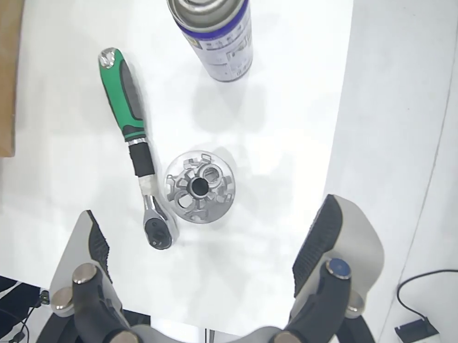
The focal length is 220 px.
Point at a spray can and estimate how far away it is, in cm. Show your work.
Pixel: (214, 27)
Edge pixels: (172, 15), (249, 10)
Size in the image = sqrt((249 - 172)^2 + (15 - 10)^2) = 77 px
Actual size: about 4.3 cm
Depth = focal length * actual size / size in the image = 220 * 4.3 / 77 = 12.3 cm
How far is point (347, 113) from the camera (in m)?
0.731
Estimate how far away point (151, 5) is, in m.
0.211
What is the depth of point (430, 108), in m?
0.675
